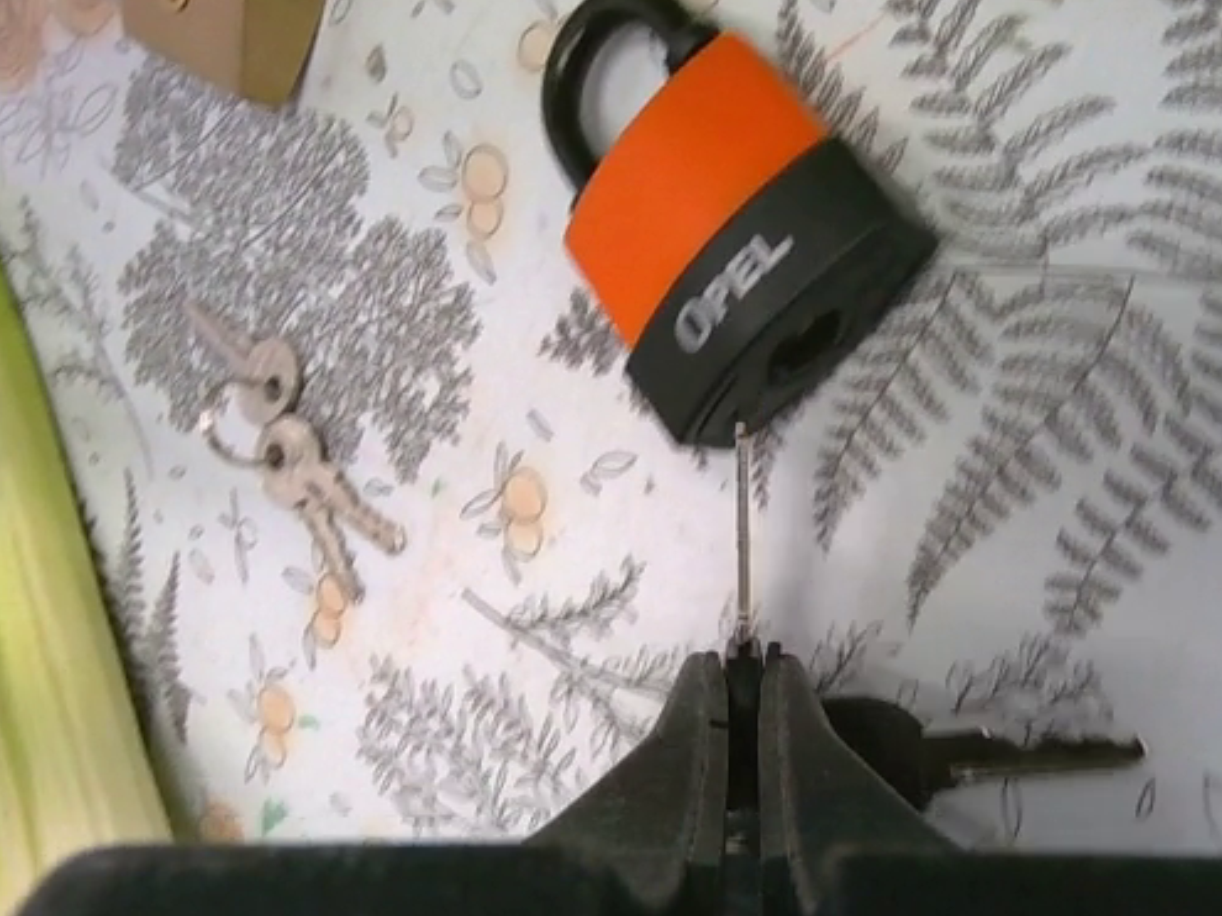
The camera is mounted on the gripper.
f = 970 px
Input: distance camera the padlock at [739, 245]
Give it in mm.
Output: approximately 127 mm
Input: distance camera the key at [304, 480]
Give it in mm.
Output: approximately 210 mm
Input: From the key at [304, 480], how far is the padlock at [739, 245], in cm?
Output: approximately 12.9 cm
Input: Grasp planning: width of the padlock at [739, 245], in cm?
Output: approximately 4.1 cm
